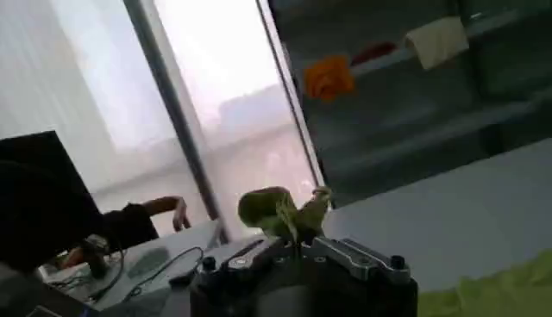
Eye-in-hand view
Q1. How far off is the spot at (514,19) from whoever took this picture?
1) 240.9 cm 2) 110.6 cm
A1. 2) 110.6 cm

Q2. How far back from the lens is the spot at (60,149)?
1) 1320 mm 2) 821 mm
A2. 2) 821 mm

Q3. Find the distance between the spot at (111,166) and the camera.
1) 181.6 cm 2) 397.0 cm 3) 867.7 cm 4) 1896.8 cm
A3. 1) 181.6 cm

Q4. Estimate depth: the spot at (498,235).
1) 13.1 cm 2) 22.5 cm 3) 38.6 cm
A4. 3) 38.6 cm

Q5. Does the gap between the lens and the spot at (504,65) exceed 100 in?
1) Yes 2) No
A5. 2) No

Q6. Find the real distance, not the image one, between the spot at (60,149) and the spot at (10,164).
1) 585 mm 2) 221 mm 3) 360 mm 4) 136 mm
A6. 4) 136 mm

